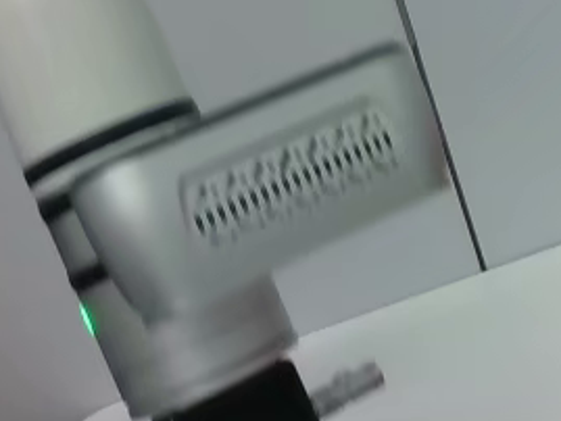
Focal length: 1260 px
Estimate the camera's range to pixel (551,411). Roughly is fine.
The range from the camera to pixel (551,411) is 66 centimeters.
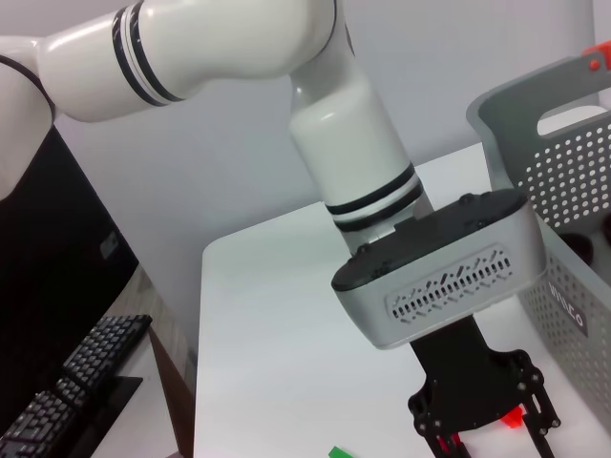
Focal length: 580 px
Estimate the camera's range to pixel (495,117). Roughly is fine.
The range from the camera to pixel (495,117) is 50 centimeters.
